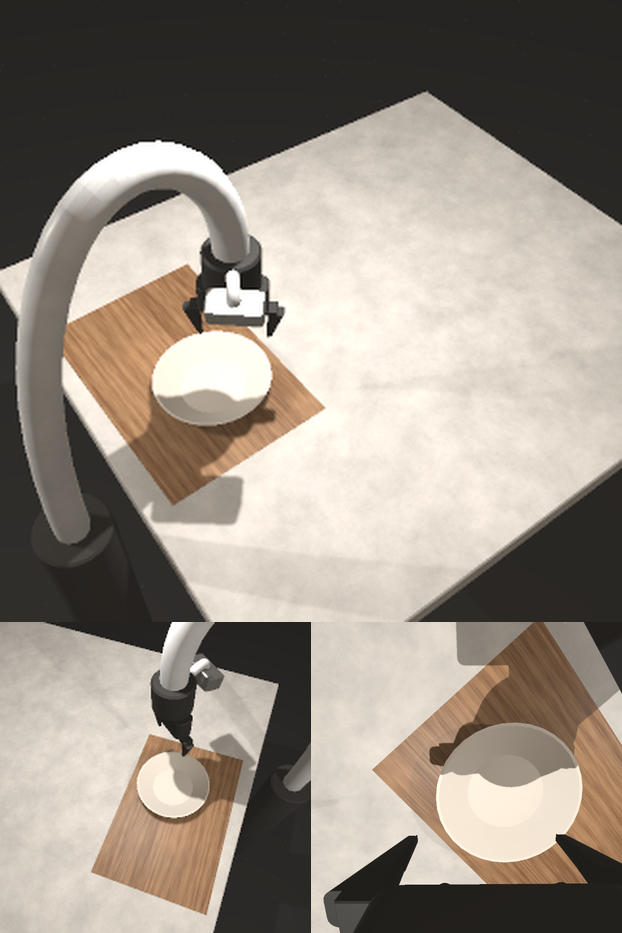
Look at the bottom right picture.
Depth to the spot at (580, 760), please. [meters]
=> 0.231 m, roughly.
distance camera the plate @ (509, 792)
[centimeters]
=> About 23.3 cm from the camera.
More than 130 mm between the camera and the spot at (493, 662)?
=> yes
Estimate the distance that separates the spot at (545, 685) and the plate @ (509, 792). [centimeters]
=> Roughly 11.7 cm in a straight line.
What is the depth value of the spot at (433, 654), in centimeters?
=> Somewhere near 20.0 cm.
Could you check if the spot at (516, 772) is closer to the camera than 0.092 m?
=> no
